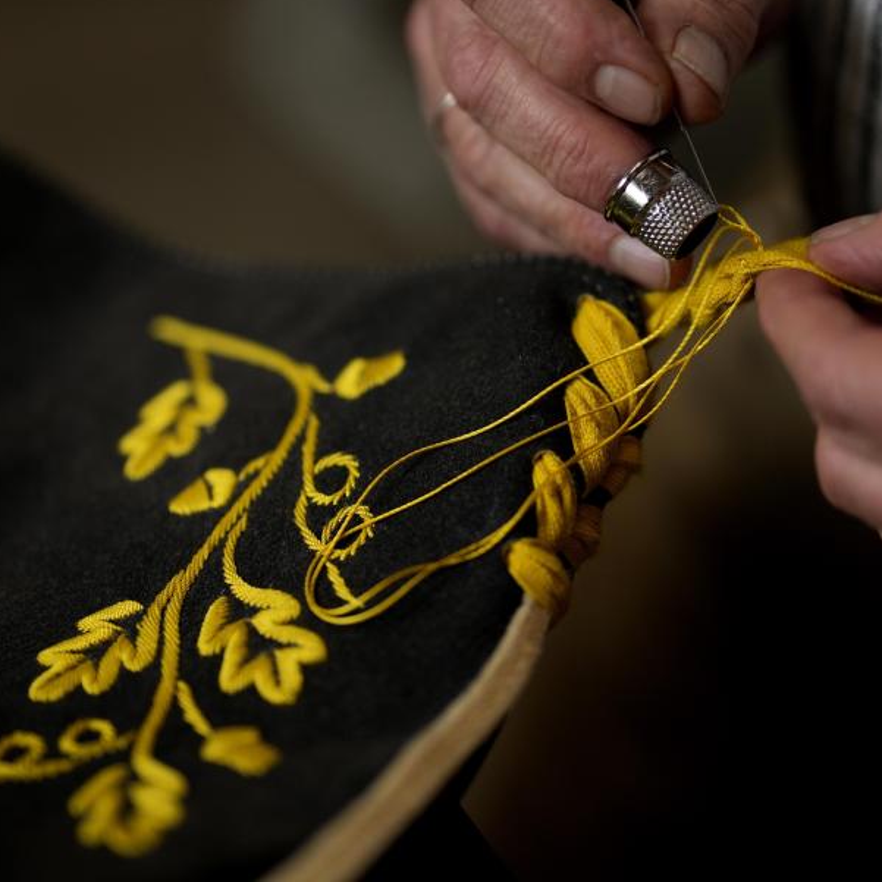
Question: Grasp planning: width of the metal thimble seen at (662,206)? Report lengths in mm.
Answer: approx. 16mm

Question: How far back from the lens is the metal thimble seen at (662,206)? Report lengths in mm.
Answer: approx. 279mm

